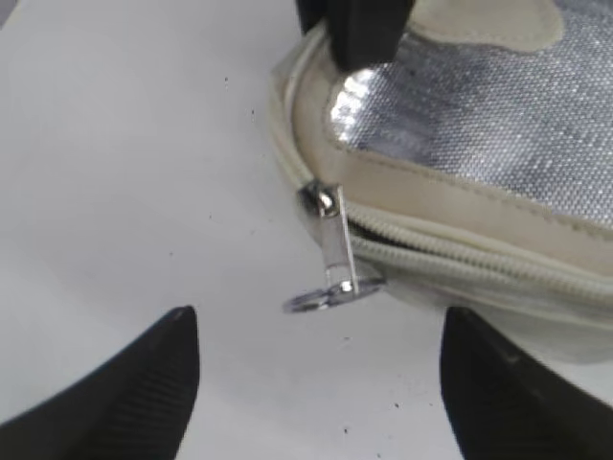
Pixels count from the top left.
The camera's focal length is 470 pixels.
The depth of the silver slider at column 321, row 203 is 12.2 centimetres.
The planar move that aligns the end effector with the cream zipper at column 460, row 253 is 3.4 centimetres to the right and 2.6 centimetres up.
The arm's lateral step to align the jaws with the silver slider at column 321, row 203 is 0.1 centimetres to the right.
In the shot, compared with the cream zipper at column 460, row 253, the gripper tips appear lower.
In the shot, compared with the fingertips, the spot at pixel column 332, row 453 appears lower.
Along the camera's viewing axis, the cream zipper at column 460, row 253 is 11.4 centimetres out.
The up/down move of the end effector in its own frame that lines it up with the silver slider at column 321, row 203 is 3.5 centimetres up.
